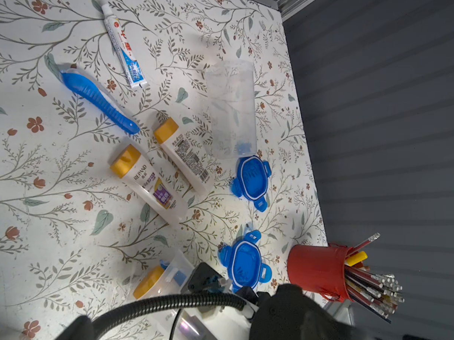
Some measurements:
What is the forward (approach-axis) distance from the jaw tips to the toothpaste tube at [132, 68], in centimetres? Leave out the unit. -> 31.0
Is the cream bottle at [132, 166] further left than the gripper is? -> Yes.
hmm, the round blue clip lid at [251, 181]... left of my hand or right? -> right
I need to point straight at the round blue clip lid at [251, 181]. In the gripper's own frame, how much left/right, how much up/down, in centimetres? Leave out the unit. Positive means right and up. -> [11.2, -12.9]
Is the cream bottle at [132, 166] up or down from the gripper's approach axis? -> down
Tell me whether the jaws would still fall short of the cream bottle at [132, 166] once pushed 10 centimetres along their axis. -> Yes.
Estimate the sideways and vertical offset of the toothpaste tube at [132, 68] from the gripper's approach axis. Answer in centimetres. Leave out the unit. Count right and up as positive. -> [-8.4, 6.6]
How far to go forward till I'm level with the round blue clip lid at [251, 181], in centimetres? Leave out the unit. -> 37.7
